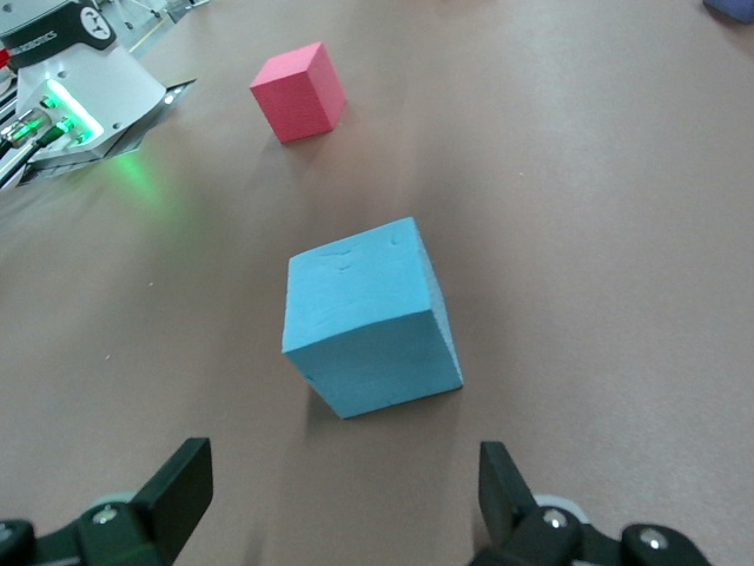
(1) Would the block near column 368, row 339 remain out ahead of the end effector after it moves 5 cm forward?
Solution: Nope
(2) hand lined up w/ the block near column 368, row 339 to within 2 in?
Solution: Yep
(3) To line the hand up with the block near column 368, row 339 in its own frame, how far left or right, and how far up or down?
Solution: 0.6 cm to the right, 3.6 cm up
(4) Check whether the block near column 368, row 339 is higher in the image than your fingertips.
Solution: Yep
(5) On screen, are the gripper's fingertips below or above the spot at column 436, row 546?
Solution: Above
